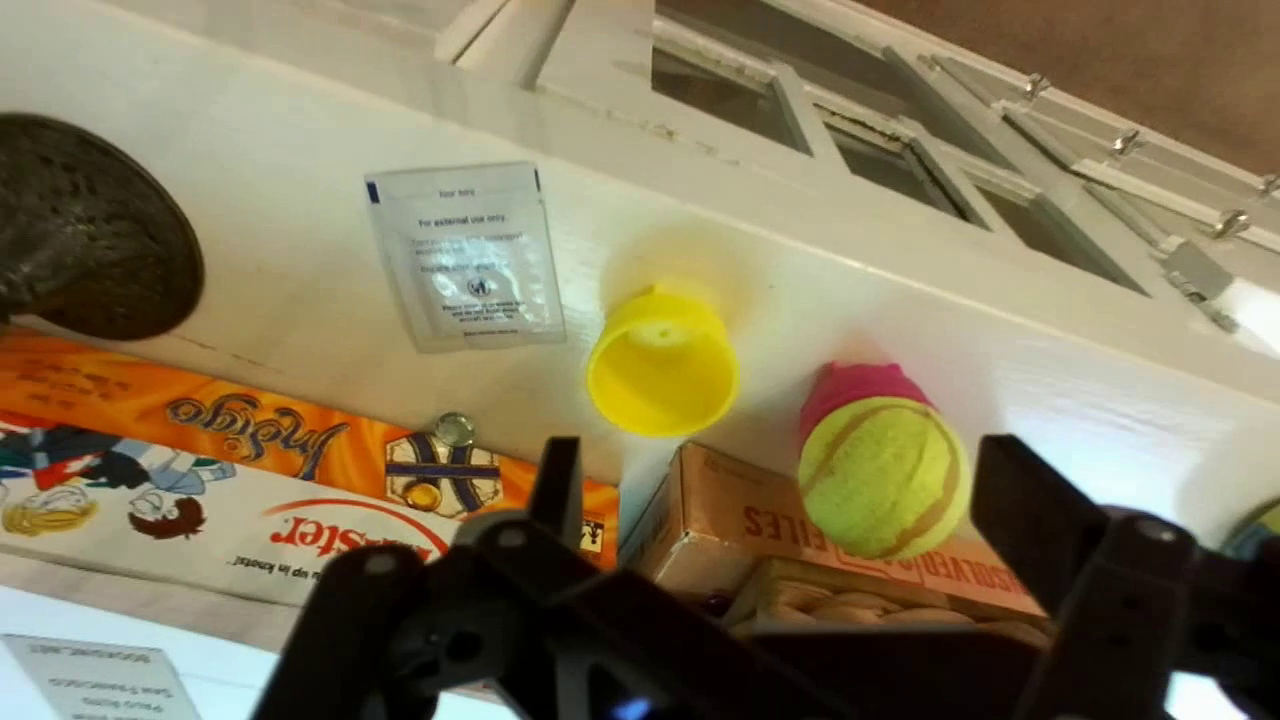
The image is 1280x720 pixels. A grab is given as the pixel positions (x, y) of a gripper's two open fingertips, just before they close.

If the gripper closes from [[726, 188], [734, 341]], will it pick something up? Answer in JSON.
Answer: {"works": false, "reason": "finger_hits_object"}

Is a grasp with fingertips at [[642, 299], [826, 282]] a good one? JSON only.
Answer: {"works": false, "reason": "finger_hits_object"}

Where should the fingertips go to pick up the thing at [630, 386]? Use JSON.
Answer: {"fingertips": [[573, 346], [750, 345]]}

